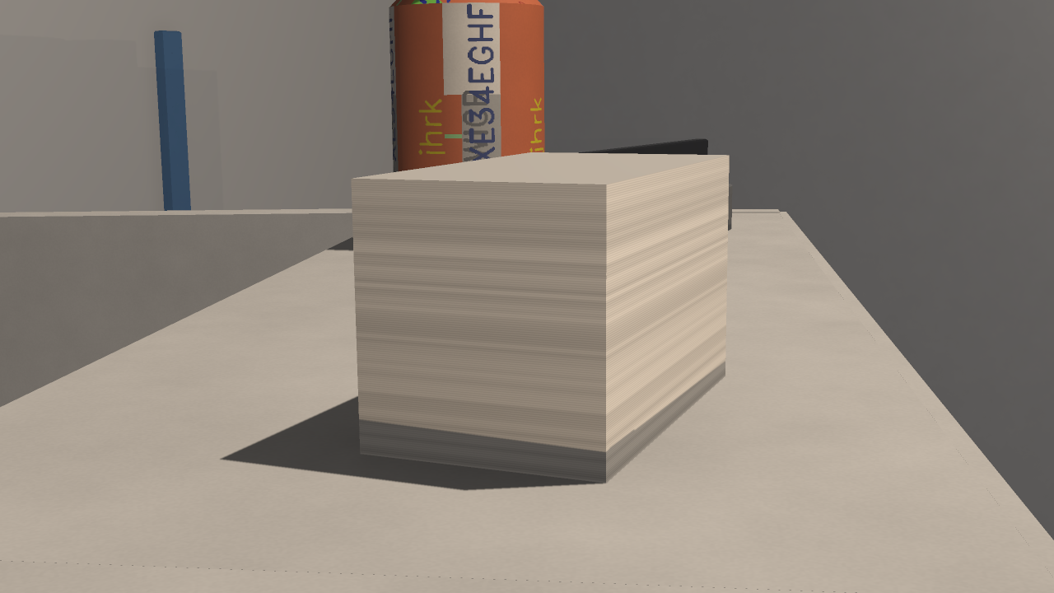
Query: Would you say the spot at pixel (344,243) or the block at (538,307) is farther from the camera? Reply in plain English.
Result: Looking at the spot at pixel (344,243) and the block at (538,307), the one further back is the spot at pixel (344,243).
Query: Tell me which of the spot at pixel (74,202) and the spot at pixel (467,426) is more distant from the lens. Reply in plain English.
Result: Looking at the spot at pixel (74,202) and the spot at pixel (467,426), the one further back is the spot at pixel (74,202).
Query: Give an estimate of the distance between the block at (538,307) and the spot at pixel (467,426). Measure in cm. Reply in plain English.
Result: The segment joining the block at (538,307) and the spot at pixel (467,426) has a length of 2.5 cm.
Query: what is distance of the spot at pixel (318,366) to the camera
Measure in cm. Reply in plain English.
Result: Seen from the camera, the spot at pixel (318,366) lies at a depth of 29.3 cm.
Query: Straight-line distance, the spot at pixel (74,202) to the spot at pixel (344,243) (cm)? Reply in plain English.
Result: The spot at pixel (344,243) lies at a distance from the spot at pixel (74,202) of about 240.5 cm.
Query: Less than 10 cm between the lens and the spot at pixel (669,458)? Return a boolean.
Result: False
Query: Tell me if the spot at pixel (919,515) is farther away than the spot at pixel (786,444). Return a boolean.
Result: False
